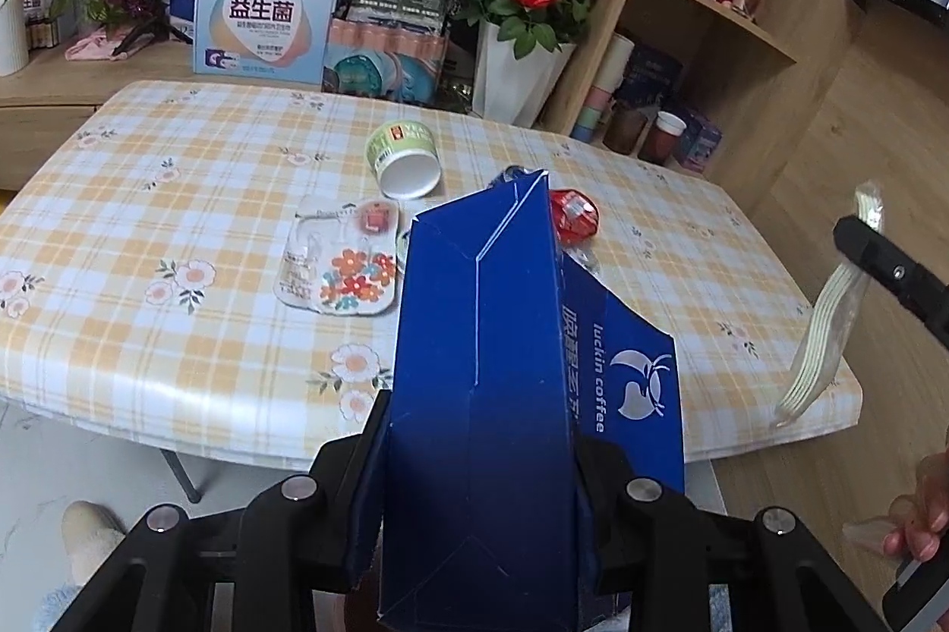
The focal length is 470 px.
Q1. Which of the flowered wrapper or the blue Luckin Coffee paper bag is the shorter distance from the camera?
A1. the blue Luckin Coffee paper bag

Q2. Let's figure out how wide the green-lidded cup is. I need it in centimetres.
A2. about 7.5 centimetres

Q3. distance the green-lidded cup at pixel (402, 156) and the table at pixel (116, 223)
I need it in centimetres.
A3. about 32.0 centimetres

